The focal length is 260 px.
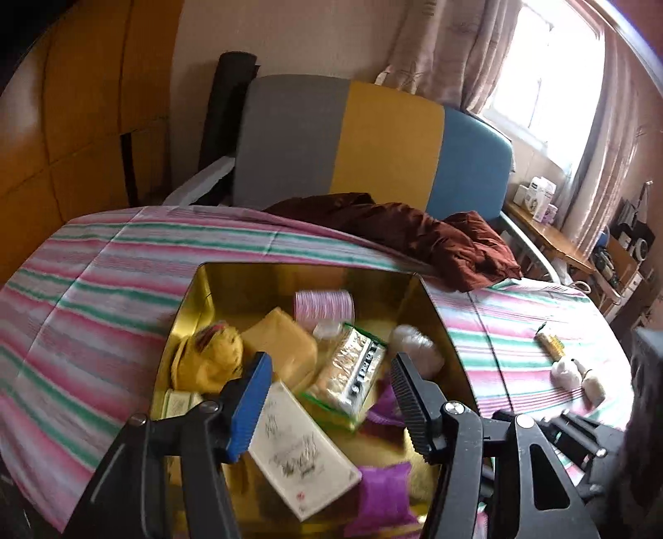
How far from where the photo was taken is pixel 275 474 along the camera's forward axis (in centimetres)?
13.0

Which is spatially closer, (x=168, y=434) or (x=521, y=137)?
(x=168, y=434)

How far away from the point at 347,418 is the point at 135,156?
1.22 meters

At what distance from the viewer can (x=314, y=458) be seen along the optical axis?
143 mm

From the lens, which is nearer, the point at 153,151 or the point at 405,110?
the point at 405,110

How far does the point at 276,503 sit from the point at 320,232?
0.41 meters

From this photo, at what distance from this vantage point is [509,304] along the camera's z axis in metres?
0.41

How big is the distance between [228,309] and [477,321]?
0.37 meters

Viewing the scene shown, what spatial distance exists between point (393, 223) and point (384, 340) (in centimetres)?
24.3

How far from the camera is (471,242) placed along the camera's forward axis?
0.42 metres

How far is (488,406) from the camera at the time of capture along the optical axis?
24.5 centimetres

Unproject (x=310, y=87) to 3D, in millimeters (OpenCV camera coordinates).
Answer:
(-72, -740, 709)

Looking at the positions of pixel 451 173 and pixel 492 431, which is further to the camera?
pixel 451 173

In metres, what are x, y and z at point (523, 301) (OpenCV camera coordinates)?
(0.423, 0.023, 0.437)

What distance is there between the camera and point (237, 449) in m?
0.07

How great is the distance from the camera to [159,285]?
1.005 feet

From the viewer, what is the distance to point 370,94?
71.8cm
